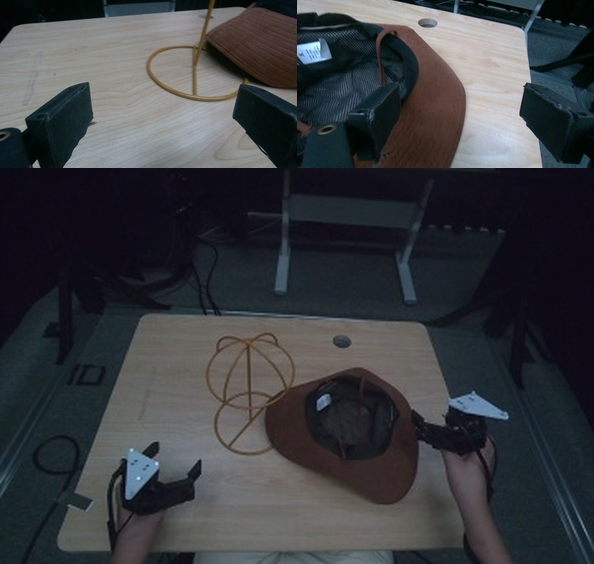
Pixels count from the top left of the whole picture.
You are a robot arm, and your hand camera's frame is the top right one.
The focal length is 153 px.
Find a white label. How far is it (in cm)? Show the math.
Location: (313, 52)
Endpoints: (310, 42), (315, 62)
Span in pixels = √((315 − 310)² + (62 − 42)²) = 21 px
Real span ≈ 2.7 cm
Depth = focal length × real span ÷ span in pixels = 153 × 2.7 ÷ 21 = 19.7 cm
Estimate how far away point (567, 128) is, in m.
0.062
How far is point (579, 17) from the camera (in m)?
1.731
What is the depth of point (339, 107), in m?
0.217
